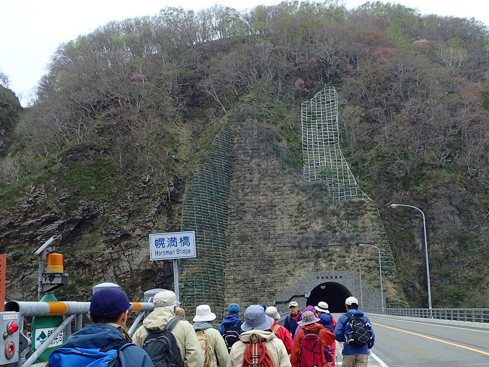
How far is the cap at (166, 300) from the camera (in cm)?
528.0
